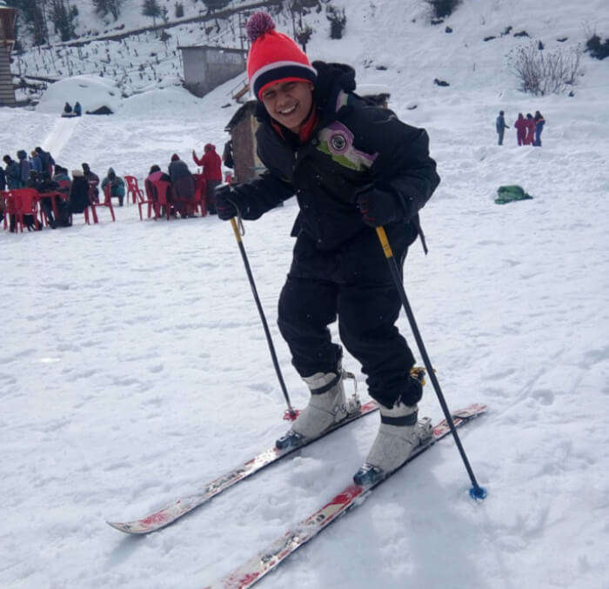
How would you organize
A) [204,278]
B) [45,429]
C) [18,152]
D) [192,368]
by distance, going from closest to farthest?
[45,429]
[192,368]
[204,278]
[18,152]

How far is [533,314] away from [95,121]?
2651 centimetres

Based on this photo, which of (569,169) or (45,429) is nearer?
(45,429)

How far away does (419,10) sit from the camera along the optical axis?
33312 mm

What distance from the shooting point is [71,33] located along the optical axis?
50.2m

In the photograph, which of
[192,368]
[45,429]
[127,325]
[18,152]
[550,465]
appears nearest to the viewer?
[550,465]

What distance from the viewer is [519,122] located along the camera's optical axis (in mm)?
16344

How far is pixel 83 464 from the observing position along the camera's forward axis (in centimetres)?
254

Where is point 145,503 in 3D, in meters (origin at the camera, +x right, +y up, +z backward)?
(-0.61, -0.80, -2.21)

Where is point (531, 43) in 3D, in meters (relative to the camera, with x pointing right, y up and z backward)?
(10.57, 11.68, -26.72)

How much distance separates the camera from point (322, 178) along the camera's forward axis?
221cm

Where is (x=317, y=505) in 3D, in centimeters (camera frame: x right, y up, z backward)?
(5, -77, -208)

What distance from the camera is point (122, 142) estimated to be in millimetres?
22531

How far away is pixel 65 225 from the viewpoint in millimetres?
11055

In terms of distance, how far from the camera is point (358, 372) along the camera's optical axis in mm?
3383

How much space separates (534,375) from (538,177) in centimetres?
854

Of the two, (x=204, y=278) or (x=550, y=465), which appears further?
(x=204, y=278)

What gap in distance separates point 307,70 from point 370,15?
36.5 meters

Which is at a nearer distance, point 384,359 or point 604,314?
point 384,359

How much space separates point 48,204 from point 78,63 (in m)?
36.5

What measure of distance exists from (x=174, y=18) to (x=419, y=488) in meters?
54.5

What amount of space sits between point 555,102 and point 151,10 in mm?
40376

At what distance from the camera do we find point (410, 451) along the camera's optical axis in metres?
2.30
